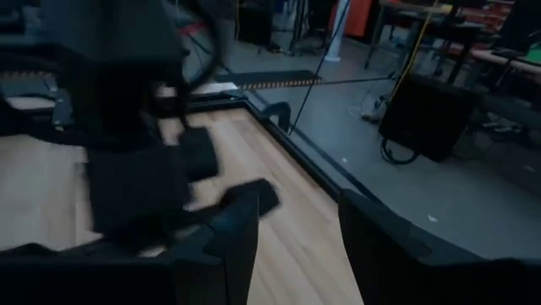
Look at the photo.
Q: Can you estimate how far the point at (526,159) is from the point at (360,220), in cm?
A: 335.2 cm
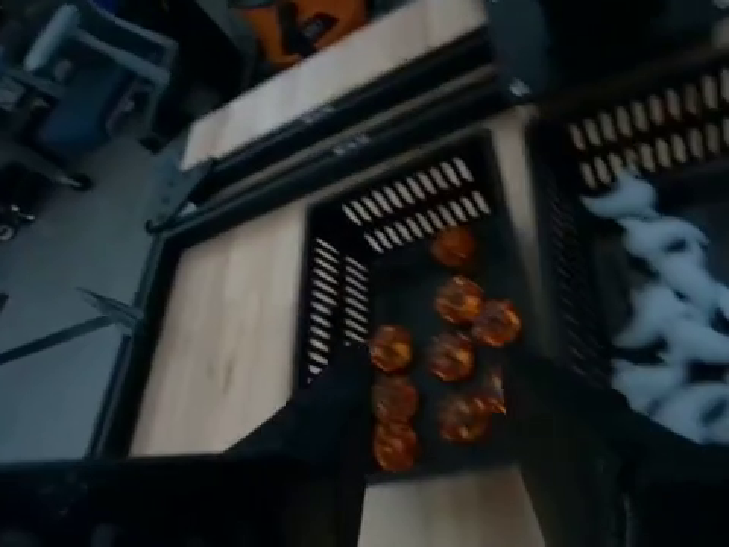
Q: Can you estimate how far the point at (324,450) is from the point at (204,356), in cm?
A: 31.4 cm
